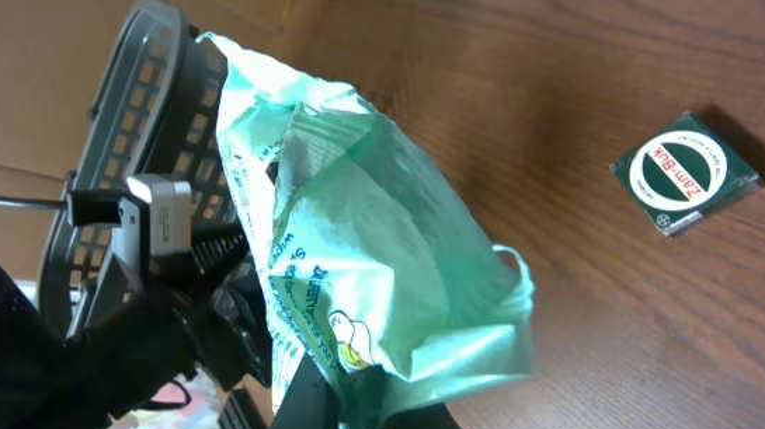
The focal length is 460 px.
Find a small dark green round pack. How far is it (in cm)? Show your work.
Location: (682, 173)
Edges: (659, 134), (712, 211)
Apparent size = sqrt((712 - 659)^2 + (211 - 134)^2) = 93 px
Actual size ≈ 6.3 cm
Distance from the camera = focal length * actual size / apparent size = 460 * 6.3 / 93 = 31.2 cm
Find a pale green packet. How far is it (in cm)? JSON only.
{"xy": [358, 313], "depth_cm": 7.5}
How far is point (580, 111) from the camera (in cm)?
39.8
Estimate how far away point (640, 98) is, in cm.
36.3
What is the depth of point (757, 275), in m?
0.287
